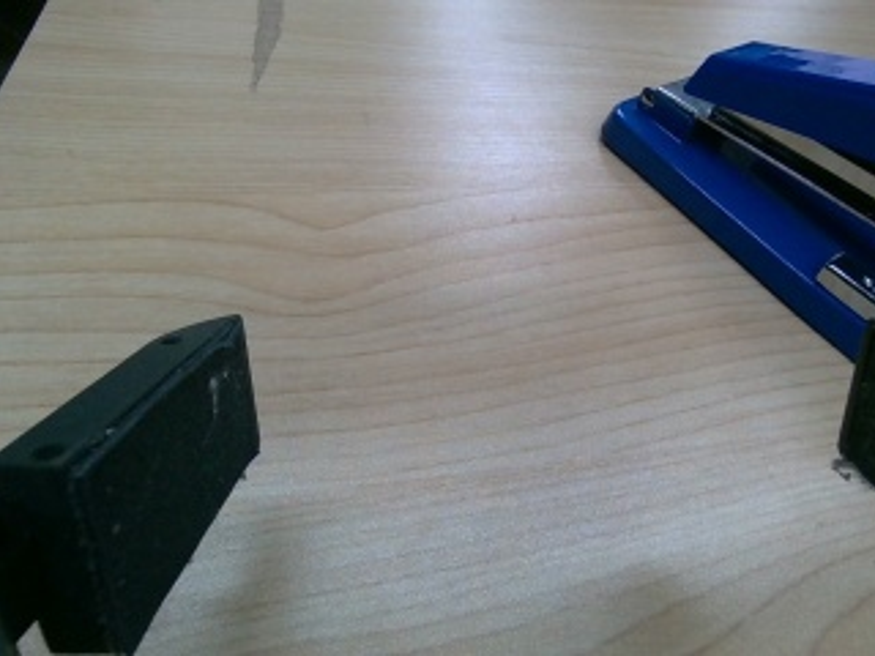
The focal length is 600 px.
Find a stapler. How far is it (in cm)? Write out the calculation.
Position in the image: (868, 170)
Edges: (817, 329), (857, 58)
Size in the image = √((857 - 817)² + (329 - 58)²) = 274 px
True size ≈ 7.5 cm
Depth = focal length · true size / size in the image = 600 · 7.5 / 274 = 16.4 cm
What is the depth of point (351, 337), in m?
0.136
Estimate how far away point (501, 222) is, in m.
0.167
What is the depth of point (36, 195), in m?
0.148
